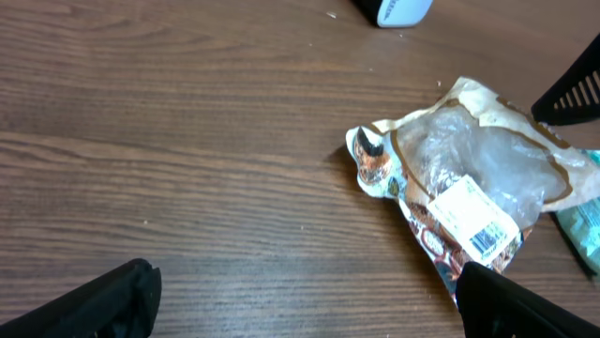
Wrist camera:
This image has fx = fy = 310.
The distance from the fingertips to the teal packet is 29.9 centimetres.
